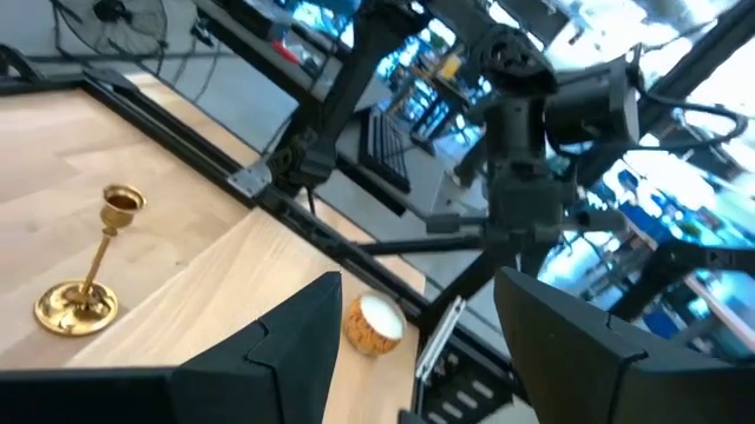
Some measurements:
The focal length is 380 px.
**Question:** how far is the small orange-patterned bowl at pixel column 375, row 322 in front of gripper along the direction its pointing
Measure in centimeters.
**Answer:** 21.5

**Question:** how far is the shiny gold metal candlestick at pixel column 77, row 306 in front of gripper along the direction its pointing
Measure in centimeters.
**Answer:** 22.9

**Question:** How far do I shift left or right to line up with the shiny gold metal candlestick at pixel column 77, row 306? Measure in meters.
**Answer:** left: 0.317

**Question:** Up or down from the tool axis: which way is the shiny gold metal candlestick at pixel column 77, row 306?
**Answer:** down

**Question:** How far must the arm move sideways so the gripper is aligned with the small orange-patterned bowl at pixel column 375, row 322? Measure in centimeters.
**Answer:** left: 1.6

